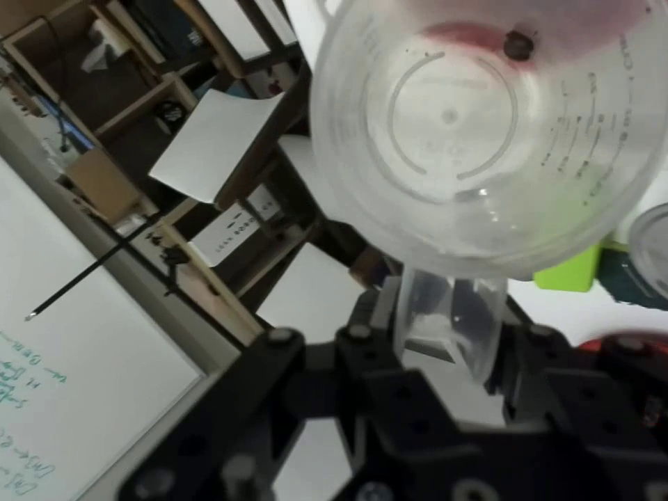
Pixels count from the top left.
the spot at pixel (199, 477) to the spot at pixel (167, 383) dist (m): 2.54
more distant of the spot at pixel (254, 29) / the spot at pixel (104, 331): spot at pixel (104, 331)
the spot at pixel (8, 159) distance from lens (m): 2.13
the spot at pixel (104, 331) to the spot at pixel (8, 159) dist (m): 0.83
